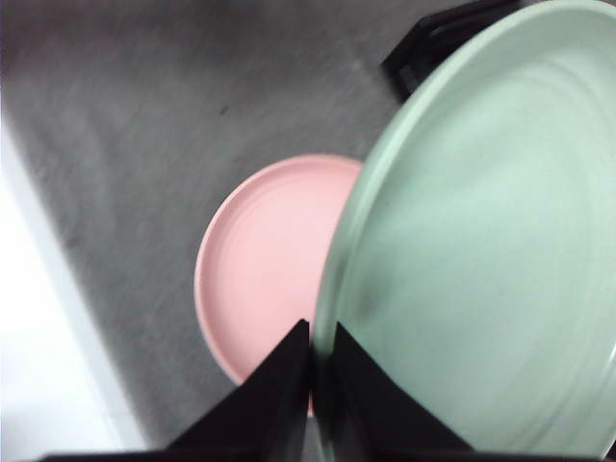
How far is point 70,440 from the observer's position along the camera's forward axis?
11.83 inches

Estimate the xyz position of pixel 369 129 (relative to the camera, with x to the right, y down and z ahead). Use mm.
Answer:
(50, -93, 403)

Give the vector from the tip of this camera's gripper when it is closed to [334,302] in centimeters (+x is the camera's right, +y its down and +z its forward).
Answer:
(0.4, -1.2, -1.7)

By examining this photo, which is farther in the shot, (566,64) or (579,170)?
(579,170)

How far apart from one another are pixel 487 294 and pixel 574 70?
0.09 metres

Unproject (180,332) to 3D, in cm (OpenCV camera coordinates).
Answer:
(-10.3, 7.8, 33.1)

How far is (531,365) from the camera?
0.19m

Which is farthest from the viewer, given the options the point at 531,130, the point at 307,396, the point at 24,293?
the point at 24,293

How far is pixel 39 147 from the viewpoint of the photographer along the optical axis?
320 mm

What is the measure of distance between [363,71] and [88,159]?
0.25 meters

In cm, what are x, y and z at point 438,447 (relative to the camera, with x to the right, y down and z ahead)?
(1.9, 3.3, 6.7)

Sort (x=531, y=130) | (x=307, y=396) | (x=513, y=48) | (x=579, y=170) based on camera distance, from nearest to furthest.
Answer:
(x=307, y=396), (x=513, y=48), (x=531, y=130), (x=579, y=170)

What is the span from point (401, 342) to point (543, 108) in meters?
0.10

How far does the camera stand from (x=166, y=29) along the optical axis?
360 mm

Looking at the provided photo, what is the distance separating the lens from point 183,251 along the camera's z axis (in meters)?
0.34

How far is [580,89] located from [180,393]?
0.31 m

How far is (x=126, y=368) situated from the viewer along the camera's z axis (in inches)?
12.49

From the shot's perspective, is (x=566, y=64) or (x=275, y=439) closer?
(x=275, y=439)

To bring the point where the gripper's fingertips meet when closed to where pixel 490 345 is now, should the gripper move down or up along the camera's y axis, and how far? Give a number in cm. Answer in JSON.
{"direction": "down", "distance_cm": 1.9}

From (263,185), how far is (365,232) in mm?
234

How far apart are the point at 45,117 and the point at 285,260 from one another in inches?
8.25

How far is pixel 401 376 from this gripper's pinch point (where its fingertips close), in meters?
0.06

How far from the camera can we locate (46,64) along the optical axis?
330mm

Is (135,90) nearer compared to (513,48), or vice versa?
(513,48)

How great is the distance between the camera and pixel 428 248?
0.16 meters

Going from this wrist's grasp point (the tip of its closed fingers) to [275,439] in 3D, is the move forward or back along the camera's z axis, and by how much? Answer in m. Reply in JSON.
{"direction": "back", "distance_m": 0.049}

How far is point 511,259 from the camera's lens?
179 mm
